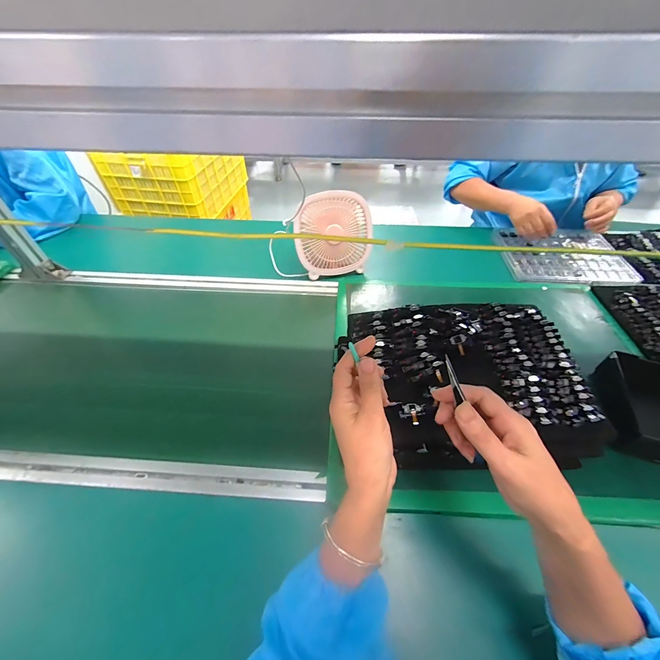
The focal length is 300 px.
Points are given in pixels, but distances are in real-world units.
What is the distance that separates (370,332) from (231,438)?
291mm

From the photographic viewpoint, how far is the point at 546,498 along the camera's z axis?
230mm

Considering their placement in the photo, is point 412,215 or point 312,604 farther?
point 412,215

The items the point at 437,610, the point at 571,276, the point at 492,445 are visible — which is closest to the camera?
the point at 492,445

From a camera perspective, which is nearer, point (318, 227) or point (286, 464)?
point (286, 464)

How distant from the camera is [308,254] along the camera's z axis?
2.412ft

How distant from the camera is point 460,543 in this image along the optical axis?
395 mm

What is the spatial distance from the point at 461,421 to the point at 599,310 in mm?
587

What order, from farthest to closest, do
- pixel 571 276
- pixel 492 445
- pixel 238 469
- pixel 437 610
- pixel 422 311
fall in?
1. pixel 571 276
2. pixel 422 311
3. pixel 238 469
4. pixel 437 610
5. pixel 492 445

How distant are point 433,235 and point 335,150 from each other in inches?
35.57

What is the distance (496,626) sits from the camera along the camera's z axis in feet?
1.13

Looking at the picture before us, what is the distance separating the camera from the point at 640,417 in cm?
41.9

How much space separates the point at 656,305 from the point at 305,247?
73.2 cm

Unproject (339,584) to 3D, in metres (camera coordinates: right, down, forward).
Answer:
(0.008, 0.219, 0.261)

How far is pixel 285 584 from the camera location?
28.0 cm

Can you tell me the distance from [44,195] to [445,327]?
43.38 inches

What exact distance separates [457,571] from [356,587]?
200 mm

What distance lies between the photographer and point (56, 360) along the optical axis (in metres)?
0.62

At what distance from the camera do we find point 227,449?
0.49 m

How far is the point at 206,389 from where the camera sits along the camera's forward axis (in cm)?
56.3

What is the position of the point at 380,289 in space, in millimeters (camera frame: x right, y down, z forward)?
(121, -96, 720)

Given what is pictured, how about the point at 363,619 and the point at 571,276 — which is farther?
the point at 571,276

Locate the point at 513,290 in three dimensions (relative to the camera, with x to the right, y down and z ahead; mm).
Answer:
(408, -87, 673)
